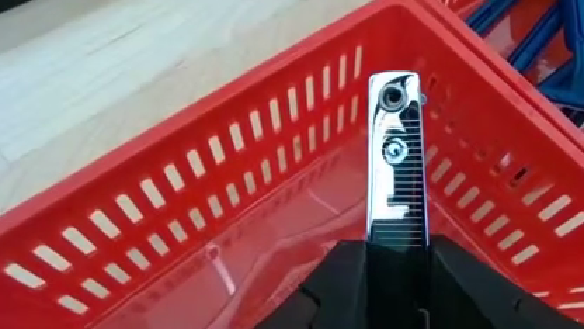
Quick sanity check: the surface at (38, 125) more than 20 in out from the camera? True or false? False.
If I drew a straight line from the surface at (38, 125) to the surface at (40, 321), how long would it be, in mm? Approx. 82 mm.
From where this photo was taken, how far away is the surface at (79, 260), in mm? Approx. 132 mm.
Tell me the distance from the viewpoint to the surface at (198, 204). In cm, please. Approx. 14.8 cm.
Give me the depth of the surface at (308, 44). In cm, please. Approx. 13.9 cm.
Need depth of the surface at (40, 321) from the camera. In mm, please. Approx. 135 mm.
